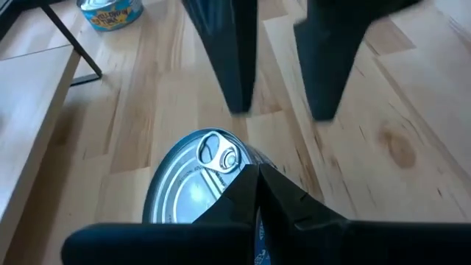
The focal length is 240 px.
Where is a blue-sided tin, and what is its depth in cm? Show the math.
Pixel: (108, 14)
Edges: (84, 15), (140, 15)
Apparent span = 140 - 84 = 56 px
True span ≈ 7.4 cm
Distance = focal length * true span / apparent span = 240 * 7.4 / 56 = 31.7 cm
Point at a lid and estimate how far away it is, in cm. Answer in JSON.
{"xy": [203, 163], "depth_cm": 13.3}
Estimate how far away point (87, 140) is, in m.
0.233
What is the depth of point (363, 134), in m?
0.188
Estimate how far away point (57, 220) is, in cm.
19.1
